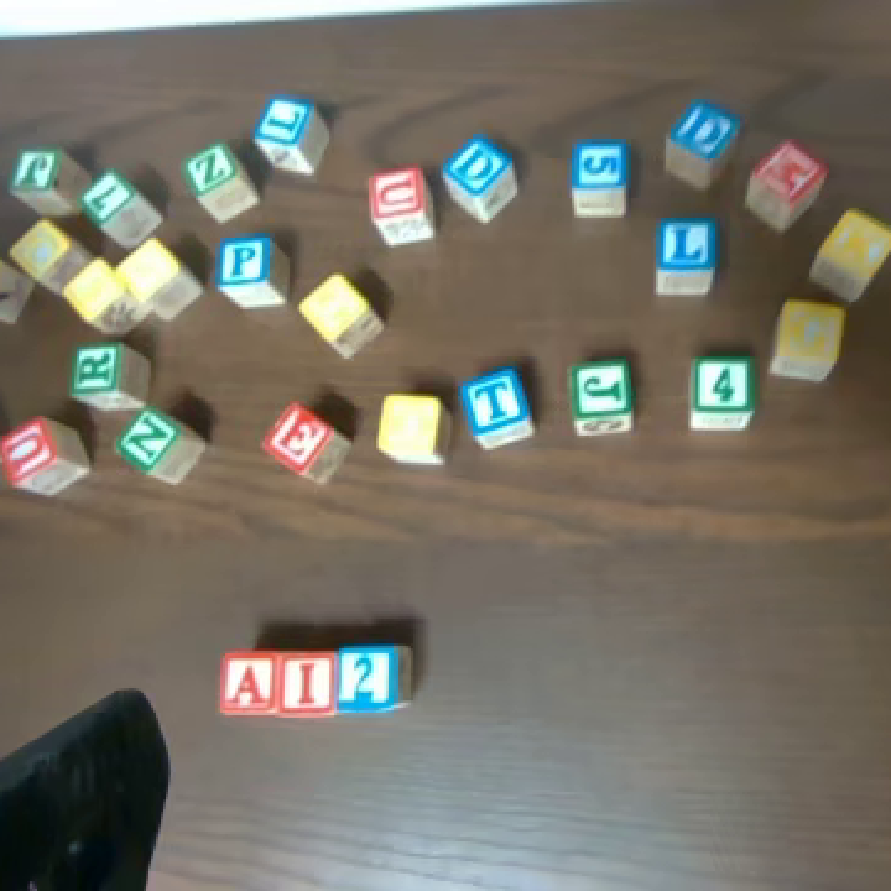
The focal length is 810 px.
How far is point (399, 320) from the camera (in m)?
0.473
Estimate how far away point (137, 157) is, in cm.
52.5
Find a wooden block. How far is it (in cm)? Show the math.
Position in the image: (43, 446)
Opposite edges: (23, 427), (64, 489)
Span in pixels = √((64 - 23)² + (489 - 427)²) = 74 px
Real span ≈ 4.1 cm
Distance from the camera = focal length × real span / span in pixels = 810 × 4.1 / 74 = 44.9 cm
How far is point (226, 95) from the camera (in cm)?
53.0
